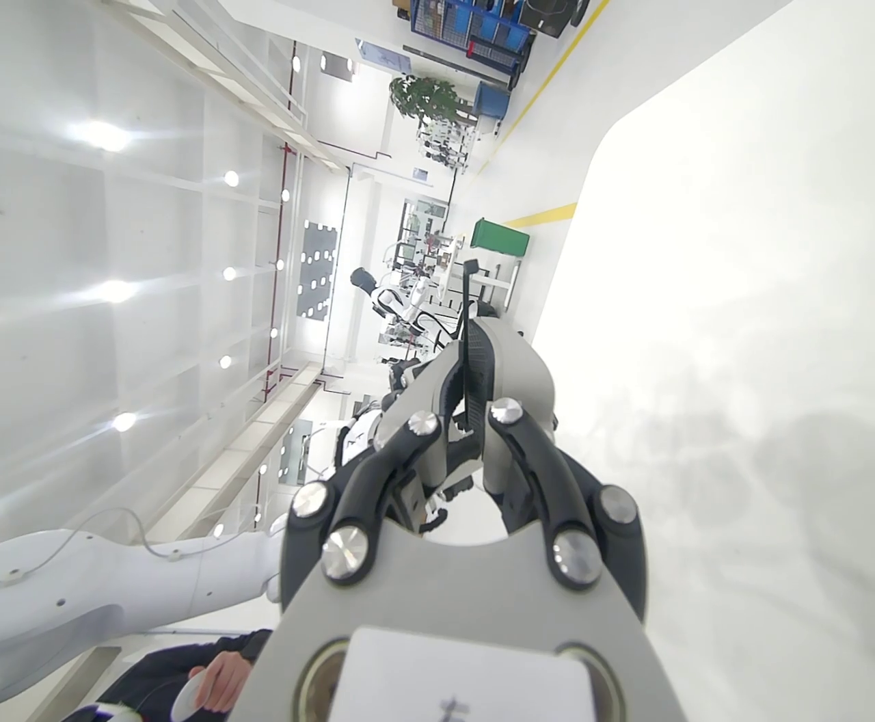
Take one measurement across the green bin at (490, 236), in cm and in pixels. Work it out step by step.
Real size ≈ 47.1 cm
Opposite edges: (473, 232), (527, 243)
Apparent size = sqrt((527 - 473)^2 + (243 - 232)^2) = 55 px
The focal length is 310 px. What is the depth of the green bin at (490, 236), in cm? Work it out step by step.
Depth = focal length * real size / apparent size = 310 * 47.1 / 55 = 265.5 cm
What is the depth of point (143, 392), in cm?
380.9
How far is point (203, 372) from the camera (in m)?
4.735
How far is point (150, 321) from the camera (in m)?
3.797
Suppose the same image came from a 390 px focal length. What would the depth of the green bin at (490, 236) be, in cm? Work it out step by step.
Depth = focal length * real size / apparent size = 390 * 47.1 / 55 = 334.0 cm
